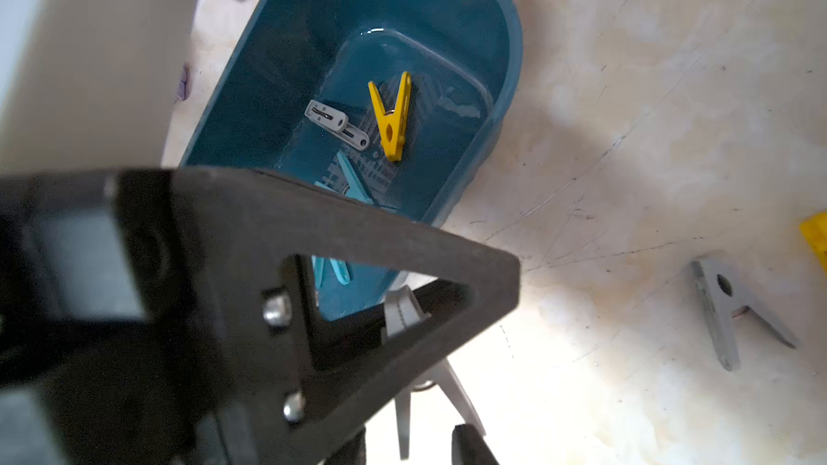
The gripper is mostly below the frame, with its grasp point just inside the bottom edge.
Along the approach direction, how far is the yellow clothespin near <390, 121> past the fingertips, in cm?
~17.2 cm.

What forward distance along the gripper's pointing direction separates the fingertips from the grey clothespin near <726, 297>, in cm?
~7.7 cm.

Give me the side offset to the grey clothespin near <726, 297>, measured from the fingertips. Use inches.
6.2 in to the right.

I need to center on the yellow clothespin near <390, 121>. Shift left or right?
Left.

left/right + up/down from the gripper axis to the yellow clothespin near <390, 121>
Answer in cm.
1.5 cm to the left; 7.9 cm up.

